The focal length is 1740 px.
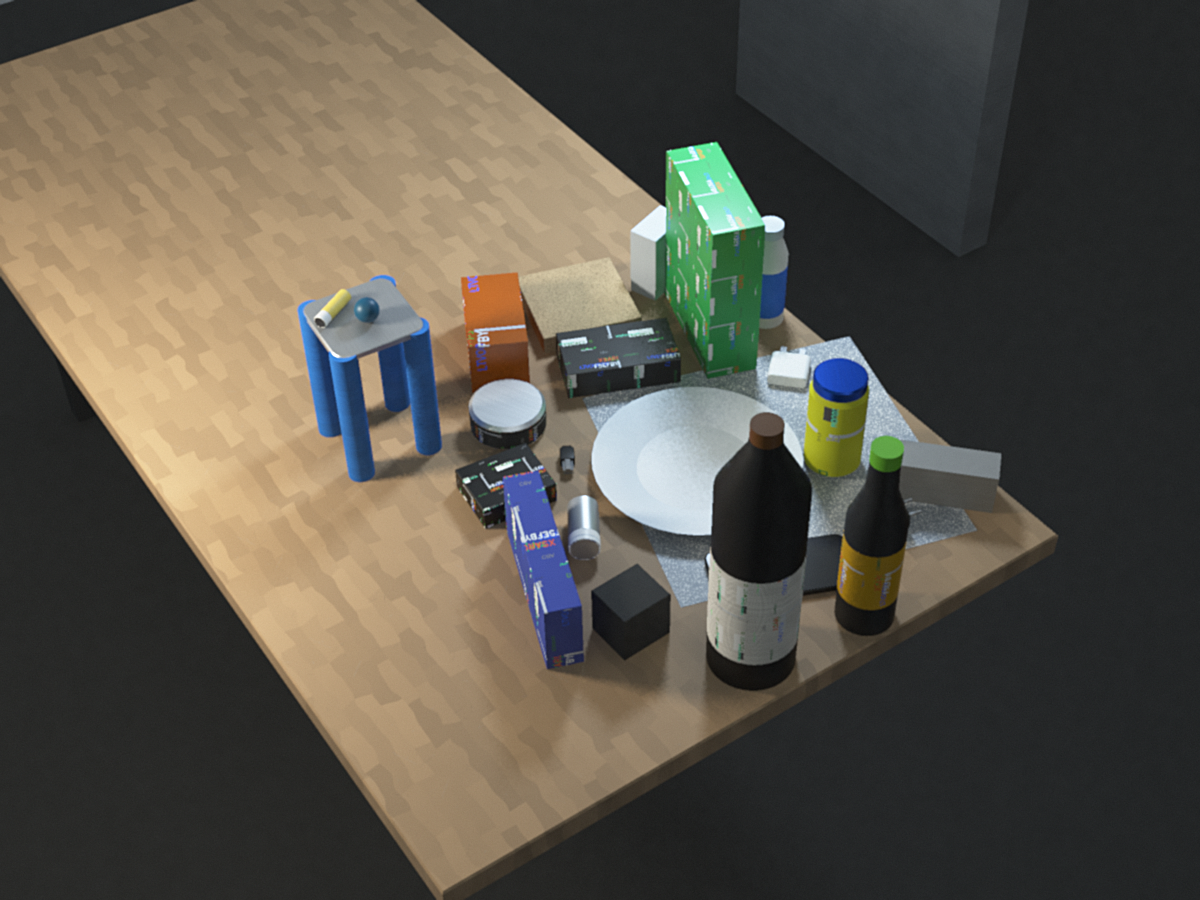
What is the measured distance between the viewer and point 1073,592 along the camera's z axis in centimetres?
290.8

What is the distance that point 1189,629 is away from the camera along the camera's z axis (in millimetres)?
2847

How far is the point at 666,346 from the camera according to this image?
197.8 cm

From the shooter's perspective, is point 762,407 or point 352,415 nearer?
point 352,415

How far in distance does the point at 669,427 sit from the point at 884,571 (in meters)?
0.365

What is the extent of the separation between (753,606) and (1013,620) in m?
1.398

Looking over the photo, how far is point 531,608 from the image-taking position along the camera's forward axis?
1.728 meters

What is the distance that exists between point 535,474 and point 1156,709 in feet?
4.593

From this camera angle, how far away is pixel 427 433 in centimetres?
188.6

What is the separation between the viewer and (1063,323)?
3403 millimetres

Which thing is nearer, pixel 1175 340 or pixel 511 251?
pixel 511 251

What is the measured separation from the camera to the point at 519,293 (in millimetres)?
1997

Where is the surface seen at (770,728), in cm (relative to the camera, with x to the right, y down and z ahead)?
(26.6, 43.5, 271.8)

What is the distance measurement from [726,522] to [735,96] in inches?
103.29

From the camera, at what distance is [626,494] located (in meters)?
1.844

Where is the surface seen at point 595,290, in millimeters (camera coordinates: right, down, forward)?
(-5, -190, 2072)

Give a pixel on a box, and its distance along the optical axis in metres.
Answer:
[649,255], 2.051 metres

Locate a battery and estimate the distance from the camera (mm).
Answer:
(332,308), 1799 mm

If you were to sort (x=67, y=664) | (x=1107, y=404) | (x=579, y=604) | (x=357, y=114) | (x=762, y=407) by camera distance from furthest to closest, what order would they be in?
(x=1107, y=404) → (x=67, y=664) → (x=357, y=114) → (x=762, y=407) → (x=579, y=604)
